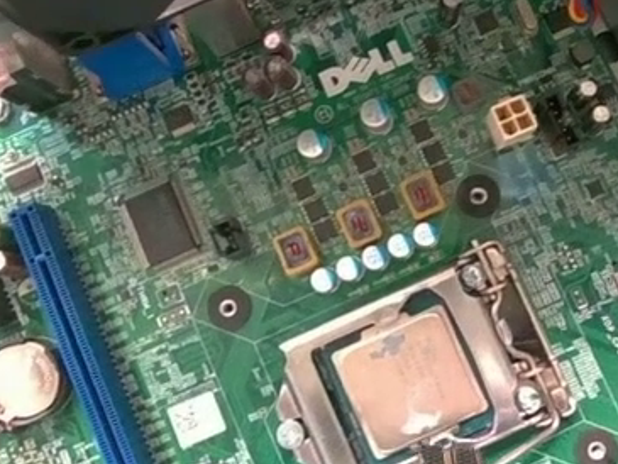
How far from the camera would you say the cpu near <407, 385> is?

175 millimeters

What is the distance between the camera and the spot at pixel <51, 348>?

191 millimeters

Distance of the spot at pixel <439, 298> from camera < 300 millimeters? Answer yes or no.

Yes

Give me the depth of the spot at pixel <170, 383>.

191 millimeters

